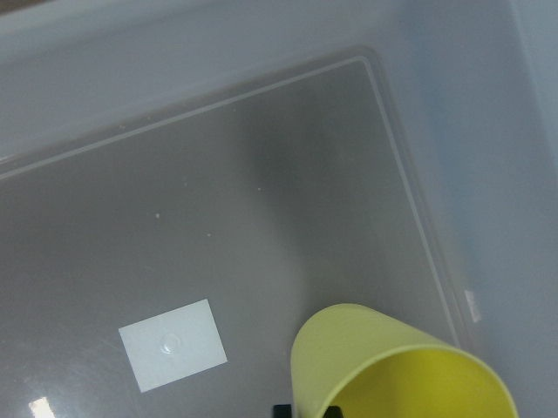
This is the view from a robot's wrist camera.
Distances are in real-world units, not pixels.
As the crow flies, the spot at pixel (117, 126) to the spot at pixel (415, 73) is 15 centimetres.
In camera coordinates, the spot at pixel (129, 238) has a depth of 20 centimetres.
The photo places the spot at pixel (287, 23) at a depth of 20 centimetres.
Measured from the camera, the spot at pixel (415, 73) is 21 centimetres away.
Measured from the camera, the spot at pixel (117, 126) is 19 centimetres away.
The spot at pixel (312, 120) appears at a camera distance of 21 centimetres.
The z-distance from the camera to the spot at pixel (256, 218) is 20 centimetres.
